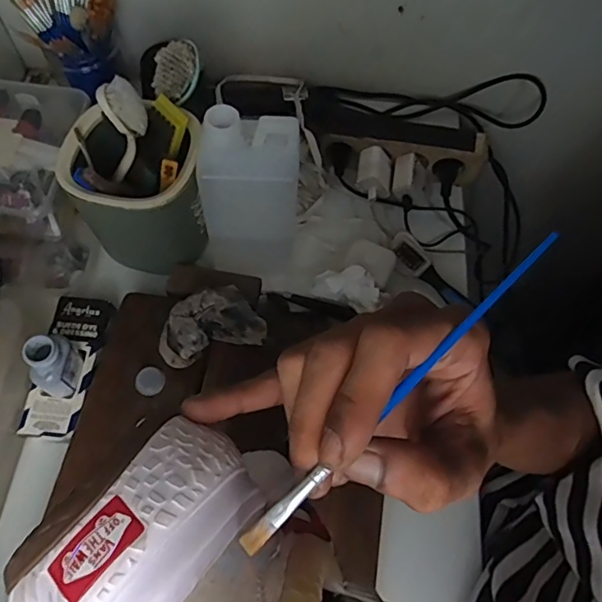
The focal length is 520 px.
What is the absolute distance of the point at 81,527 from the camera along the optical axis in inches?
6.63

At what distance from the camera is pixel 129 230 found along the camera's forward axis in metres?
0.537

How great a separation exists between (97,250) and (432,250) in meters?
0.383

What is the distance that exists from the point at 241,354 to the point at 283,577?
319 mm

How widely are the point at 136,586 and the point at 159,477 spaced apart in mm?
33

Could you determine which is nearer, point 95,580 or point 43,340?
point 95,580

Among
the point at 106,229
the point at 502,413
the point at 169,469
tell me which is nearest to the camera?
the point at 169,469

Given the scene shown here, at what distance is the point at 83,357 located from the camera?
517mm

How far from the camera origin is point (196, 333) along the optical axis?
1.606ft

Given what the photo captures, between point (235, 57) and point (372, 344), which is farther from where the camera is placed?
point (235, 57)

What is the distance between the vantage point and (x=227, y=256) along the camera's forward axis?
0.554 metres

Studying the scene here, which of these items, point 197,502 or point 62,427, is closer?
point 197,502

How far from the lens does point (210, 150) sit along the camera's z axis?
423mm

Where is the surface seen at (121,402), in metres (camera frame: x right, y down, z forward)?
(-0.167, 0.094, 0.485)

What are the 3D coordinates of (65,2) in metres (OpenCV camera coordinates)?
(-0.277, -0.351, 0.604)

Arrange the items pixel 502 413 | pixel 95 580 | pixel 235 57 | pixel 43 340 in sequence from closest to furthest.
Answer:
pixel 95 580 → pixel 502 413 → pixel 43 340 → pixel 235 57

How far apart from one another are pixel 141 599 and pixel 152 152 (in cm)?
39.7

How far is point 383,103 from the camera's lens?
2.310ft

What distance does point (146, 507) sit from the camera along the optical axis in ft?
0.563

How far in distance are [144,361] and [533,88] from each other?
0.587m

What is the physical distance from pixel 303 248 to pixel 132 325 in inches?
8.16

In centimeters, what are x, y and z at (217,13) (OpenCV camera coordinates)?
(-10.3, -35.6, 64.1)

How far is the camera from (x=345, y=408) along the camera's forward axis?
0.181 meters
